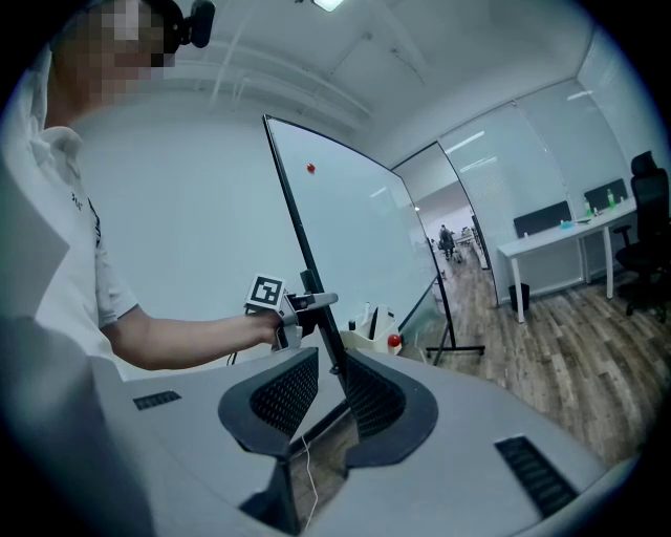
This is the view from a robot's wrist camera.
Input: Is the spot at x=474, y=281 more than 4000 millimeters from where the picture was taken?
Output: no
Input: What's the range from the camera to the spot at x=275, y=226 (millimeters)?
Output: about 1170 millimeters
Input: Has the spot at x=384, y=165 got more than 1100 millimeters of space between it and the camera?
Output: yes
